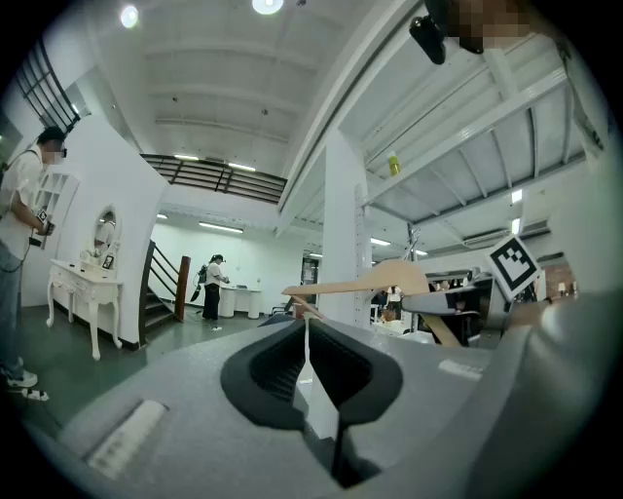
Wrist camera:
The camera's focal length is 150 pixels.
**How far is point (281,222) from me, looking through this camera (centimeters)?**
326.5cm.

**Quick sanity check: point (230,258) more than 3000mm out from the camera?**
Yes.

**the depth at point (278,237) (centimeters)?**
443.0cm.

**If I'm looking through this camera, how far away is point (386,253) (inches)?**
235.2in.

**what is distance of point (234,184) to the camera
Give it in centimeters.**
310.3cm.

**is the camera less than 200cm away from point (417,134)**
Yes.

